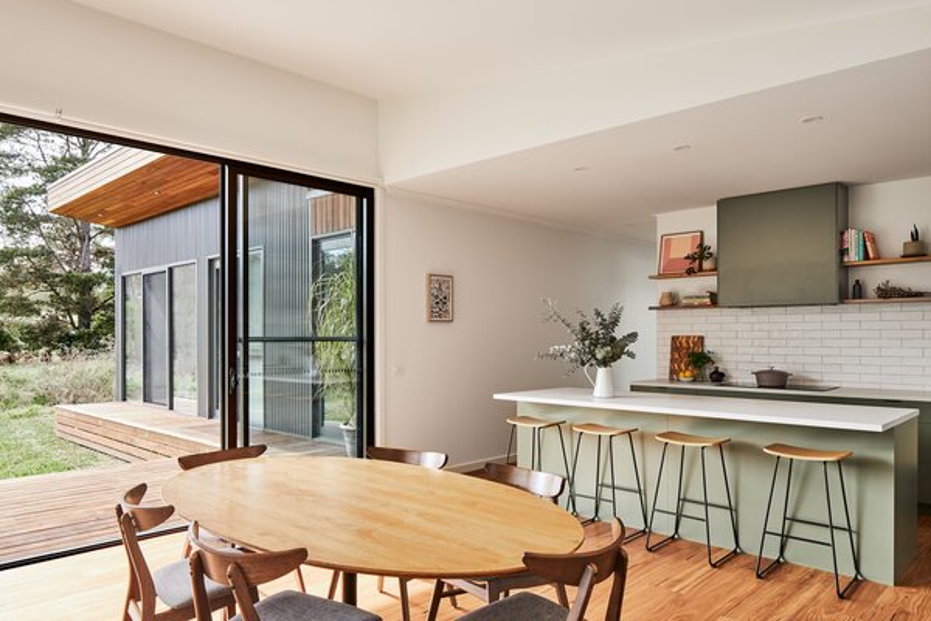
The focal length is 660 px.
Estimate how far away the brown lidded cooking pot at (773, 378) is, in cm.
573.8
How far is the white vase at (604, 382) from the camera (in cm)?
456.2
